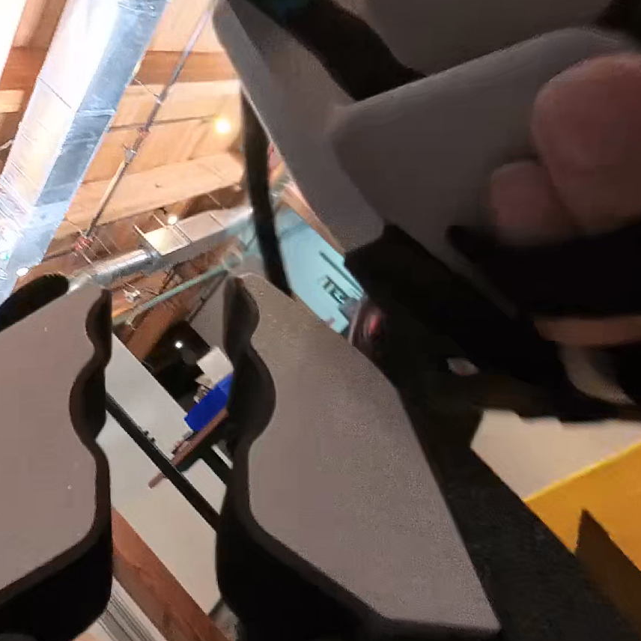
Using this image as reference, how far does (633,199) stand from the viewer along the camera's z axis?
4.45 inches

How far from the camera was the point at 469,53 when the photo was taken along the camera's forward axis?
142 millimetres

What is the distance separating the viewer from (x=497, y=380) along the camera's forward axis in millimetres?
150

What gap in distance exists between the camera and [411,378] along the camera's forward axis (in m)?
0.16

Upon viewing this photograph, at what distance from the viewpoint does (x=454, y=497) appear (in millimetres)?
83

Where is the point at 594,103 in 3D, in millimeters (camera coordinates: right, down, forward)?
(37, -31, 100)

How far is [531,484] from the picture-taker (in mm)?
960

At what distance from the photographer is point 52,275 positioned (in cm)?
210.2

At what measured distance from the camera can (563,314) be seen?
5.43 inches

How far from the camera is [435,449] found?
91mm
